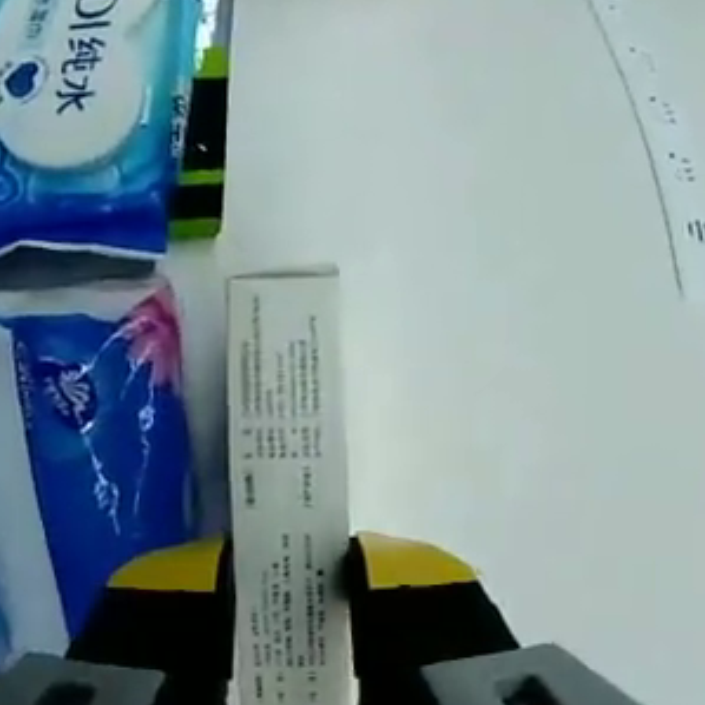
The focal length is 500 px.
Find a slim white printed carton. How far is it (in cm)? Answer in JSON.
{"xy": [288, 449], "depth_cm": 11.7}
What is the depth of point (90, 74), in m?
0.15
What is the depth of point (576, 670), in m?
0.05
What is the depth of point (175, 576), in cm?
8.6
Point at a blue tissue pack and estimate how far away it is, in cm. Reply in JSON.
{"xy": [41, 449], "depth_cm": 11.0}
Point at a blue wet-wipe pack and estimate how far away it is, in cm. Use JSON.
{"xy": [64, 83], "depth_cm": 15.0}
